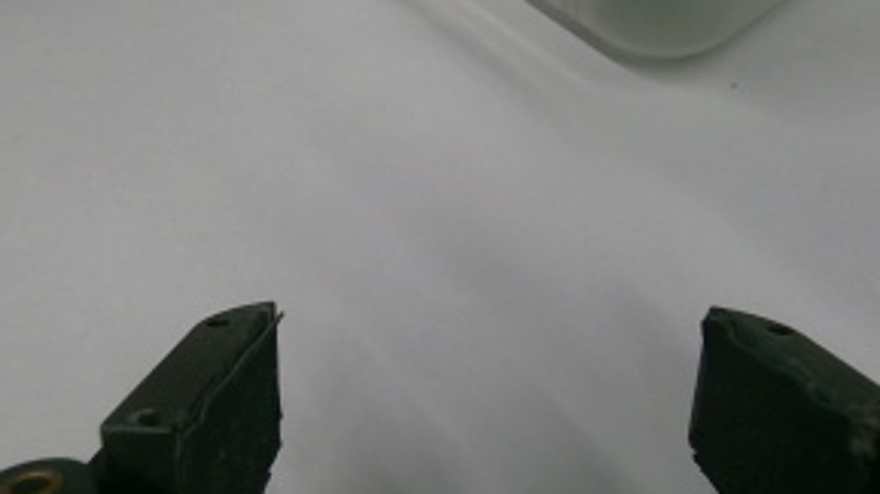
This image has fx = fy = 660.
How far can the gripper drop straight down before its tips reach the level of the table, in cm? 2
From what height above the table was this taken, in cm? 12
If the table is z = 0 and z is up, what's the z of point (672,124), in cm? 0
